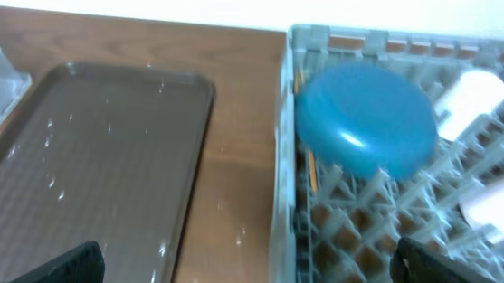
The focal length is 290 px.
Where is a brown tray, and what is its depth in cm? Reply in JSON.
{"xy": [83, 180], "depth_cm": 41.1}
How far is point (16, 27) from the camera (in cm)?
60.4
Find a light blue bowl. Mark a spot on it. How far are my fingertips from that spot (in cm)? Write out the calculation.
Where the fingertips would meet: pixel (241, 265), depth ≈ 9.5 cm
Light blue bowl: pixel (365, 117), depth ≈ 35.7 cm
Ahead = object depth − fingertip depth = 35.7 − 9.5 = 26.2 cm
Right of the fingertips ≈ 14.9 cm
Down from the fingertips ≈ -8.4 cm
Straight-line distance = √(ahead² + right² + down²) = √(26.2² + 14.9² + (-8.4)²) = 31.3 cm
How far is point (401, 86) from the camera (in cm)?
39.5
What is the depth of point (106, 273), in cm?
34.4
